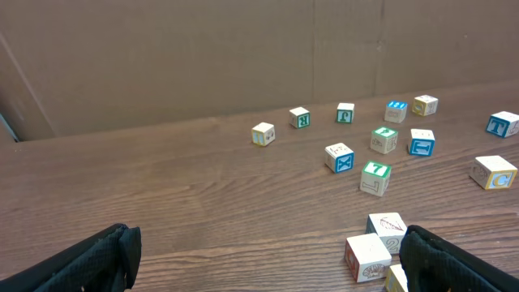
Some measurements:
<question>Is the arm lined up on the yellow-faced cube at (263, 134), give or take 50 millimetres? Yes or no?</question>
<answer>No.</answer>
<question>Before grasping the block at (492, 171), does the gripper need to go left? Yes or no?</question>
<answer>No.</answer>
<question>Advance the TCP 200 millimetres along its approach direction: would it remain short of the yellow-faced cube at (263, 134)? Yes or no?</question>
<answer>Yes.</answer>
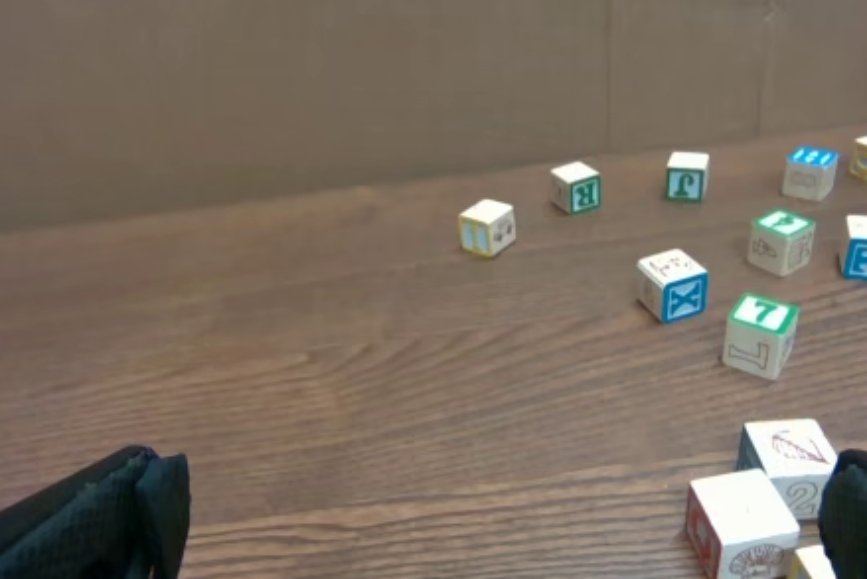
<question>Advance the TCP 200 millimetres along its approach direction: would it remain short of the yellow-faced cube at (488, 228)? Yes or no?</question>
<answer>Yes.</answer>
